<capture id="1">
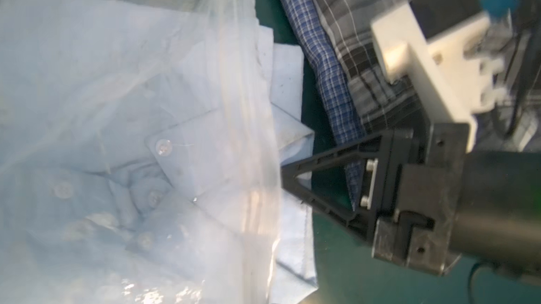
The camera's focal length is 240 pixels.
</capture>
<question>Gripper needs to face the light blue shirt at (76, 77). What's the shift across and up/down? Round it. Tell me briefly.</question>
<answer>That's 0.11 m to the left and 0.06 m up.</answer>
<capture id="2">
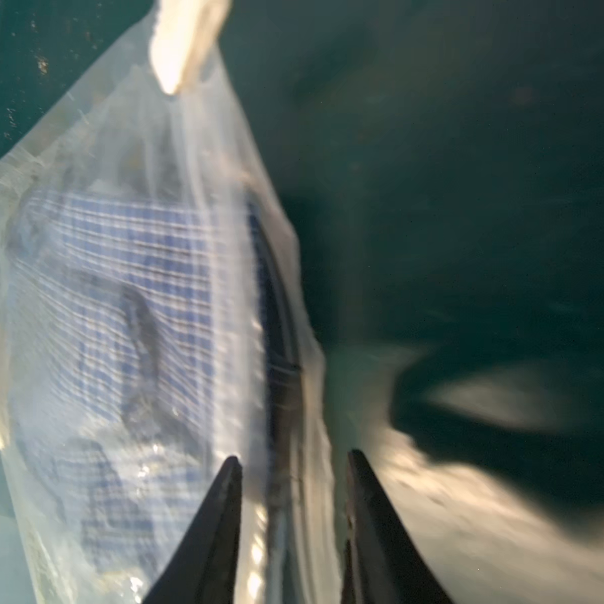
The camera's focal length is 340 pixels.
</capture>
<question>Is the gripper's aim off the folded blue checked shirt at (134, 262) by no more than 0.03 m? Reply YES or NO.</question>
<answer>NO.</answer>
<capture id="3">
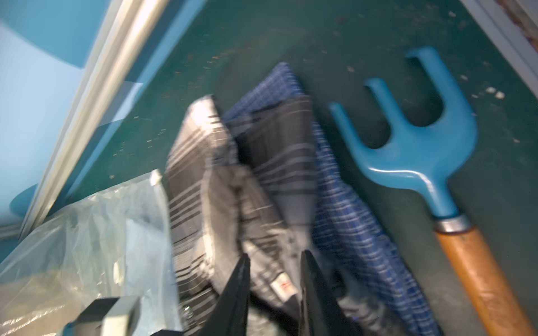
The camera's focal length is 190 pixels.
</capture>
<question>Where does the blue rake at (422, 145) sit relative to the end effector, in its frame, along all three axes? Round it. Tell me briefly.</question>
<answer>Head 0.10 m to the right, 0.04 m up and 0.06 m forward.</answer>
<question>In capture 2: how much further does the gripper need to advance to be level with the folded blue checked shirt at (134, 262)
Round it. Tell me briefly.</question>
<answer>Around 0.05 m forward.</answer>
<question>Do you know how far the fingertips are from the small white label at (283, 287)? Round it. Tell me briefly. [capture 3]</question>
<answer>That's about 0.05 m.</answer>
